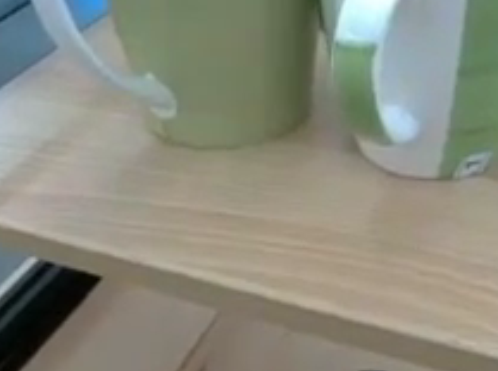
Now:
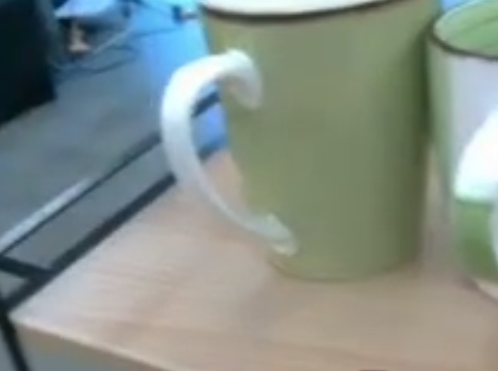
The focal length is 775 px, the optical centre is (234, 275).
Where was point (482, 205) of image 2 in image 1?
[364, 50]
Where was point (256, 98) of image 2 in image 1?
out of view
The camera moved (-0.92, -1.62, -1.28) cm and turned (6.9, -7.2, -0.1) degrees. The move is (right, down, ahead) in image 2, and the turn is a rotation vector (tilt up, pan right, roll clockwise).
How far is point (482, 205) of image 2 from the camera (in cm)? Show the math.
In image 1: (364, 50)
Lens distortion: small
Without the rotation = (364, 50) rotated by (-6.9, 7.2, 0.1) degrees = (462, 144)
Shift in y = 144 − 205 = -61 px
Pixels from centre = 144 − 275 = -131 px
Depth = (focal length × move down − pixels from centre × move ahead) / shift = (775 × (-1.62) − (-131) × (-1.28)) / (-61) = (-1255.5 − 167.68) / (-61) = -1423.18 / (-61) = 23.3 cm
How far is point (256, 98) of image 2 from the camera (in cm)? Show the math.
In image 1: out of view, so can't triangulate
Estimated depth ≈ 28.5 cm
